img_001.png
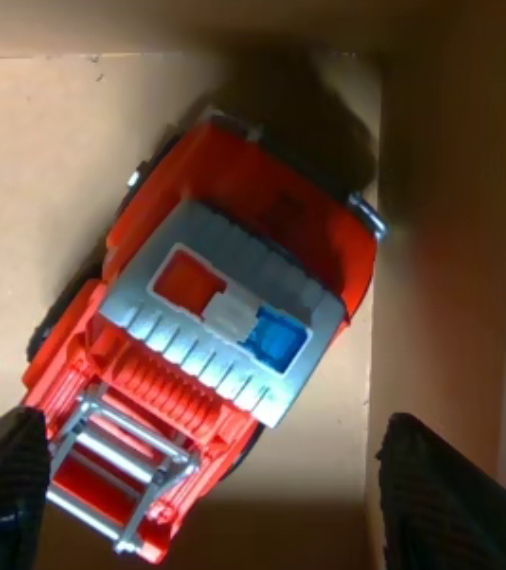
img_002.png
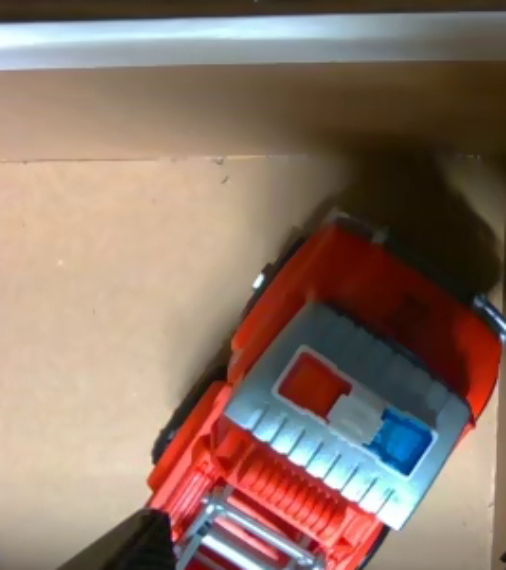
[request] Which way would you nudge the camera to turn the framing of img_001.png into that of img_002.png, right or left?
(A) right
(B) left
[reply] (B)
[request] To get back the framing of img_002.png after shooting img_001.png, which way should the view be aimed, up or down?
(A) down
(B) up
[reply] (B)
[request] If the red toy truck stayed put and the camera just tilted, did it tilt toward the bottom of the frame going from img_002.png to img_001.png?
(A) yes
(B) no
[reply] (A)
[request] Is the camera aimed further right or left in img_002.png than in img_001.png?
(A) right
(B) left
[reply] (B)
